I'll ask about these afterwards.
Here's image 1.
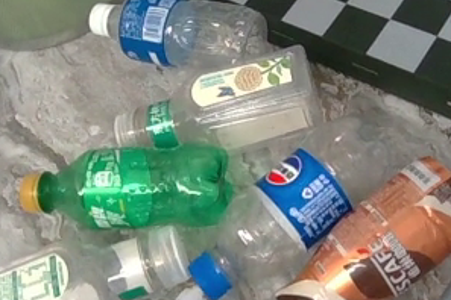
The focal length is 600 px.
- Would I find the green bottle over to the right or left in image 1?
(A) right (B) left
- B
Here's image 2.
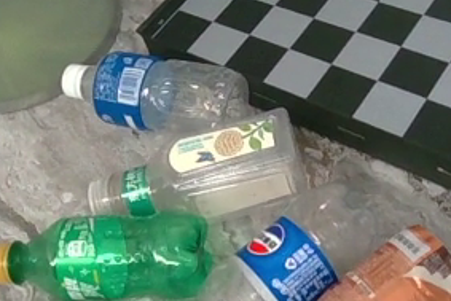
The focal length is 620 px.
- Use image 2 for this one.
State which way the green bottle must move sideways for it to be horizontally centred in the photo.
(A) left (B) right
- B
